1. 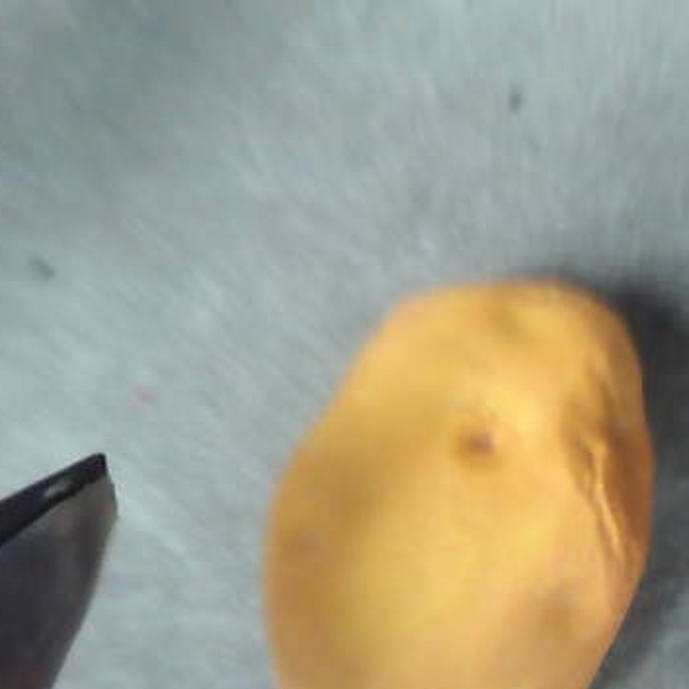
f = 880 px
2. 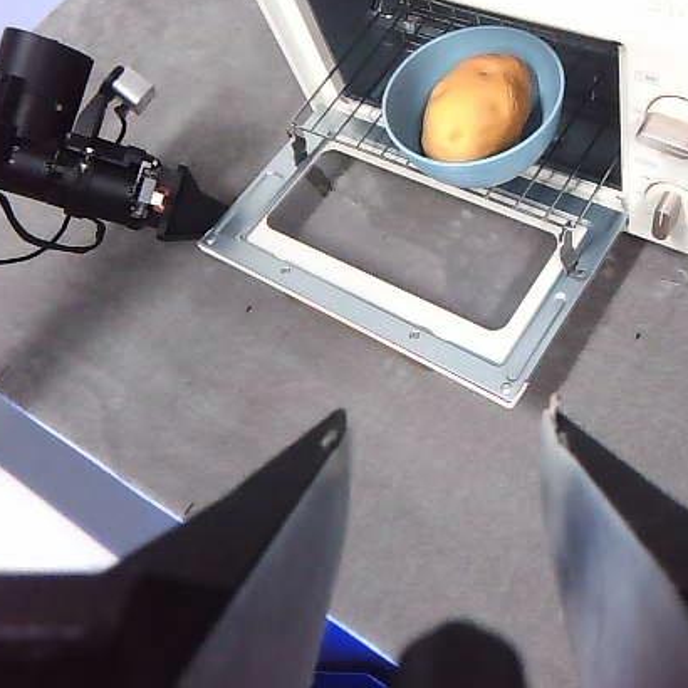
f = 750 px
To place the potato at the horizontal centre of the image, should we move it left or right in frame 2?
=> left
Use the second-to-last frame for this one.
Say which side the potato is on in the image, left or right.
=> right
